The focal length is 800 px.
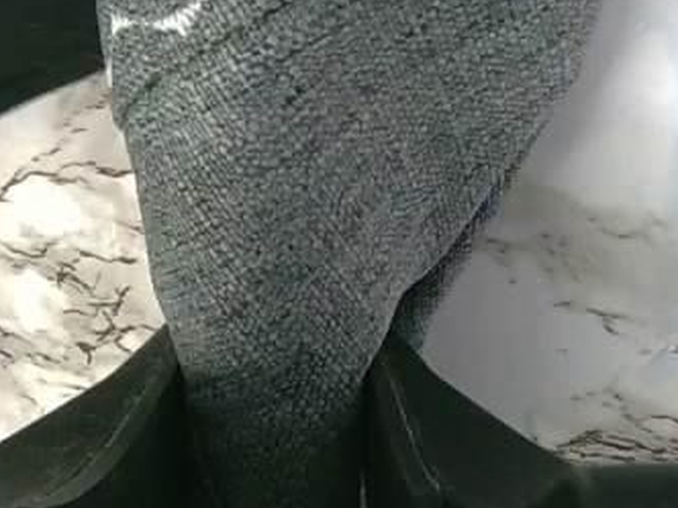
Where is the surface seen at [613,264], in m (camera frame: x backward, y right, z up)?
(-0.132, 0.045, -0.002)

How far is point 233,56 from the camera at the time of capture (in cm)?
8.7

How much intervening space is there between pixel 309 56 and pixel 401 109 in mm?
14

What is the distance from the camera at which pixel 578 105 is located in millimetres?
126

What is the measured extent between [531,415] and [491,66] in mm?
74

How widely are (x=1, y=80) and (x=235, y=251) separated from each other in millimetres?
50

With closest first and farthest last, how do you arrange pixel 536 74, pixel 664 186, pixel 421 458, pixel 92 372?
pixel 421 458 → pixel 536 74 → pixel 664 186 → pixel 92 372

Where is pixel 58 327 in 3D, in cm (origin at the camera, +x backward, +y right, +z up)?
(-19.3, -6.8, -1.8)

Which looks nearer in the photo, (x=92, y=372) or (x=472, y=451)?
(x=472, y=451)

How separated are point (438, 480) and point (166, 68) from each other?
0.052m

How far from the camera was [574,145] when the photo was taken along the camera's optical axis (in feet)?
0.420

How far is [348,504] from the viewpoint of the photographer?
11.6cm

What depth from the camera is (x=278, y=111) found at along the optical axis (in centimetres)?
9.0

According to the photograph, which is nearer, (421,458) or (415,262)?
(421,458)

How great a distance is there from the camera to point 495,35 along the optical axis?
9.5 centimetres

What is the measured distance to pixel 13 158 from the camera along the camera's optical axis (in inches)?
7.07

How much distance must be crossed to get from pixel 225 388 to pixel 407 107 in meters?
0.043

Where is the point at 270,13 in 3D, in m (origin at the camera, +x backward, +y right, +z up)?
(-0.085, -0.007, 0.026)

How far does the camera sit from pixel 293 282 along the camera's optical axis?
3.89 inches

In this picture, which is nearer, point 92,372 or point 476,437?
point 476,437

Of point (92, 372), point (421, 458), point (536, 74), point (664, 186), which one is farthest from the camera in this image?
point (92, 372)

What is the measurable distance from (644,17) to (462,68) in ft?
0.127

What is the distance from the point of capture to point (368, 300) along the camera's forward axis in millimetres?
106
